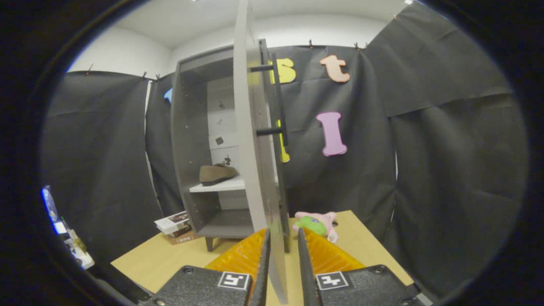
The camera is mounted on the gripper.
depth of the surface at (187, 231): 73.0 centimeters
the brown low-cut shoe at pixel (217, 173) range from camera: 65.8 centimeters
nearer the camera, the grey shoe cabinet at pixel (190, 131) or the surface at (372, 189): the grey shoe cabinet at pixel (190, 131)
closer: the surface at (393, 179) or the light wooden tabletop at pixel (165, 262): the light wooden tabletop at pixel (165, 262)
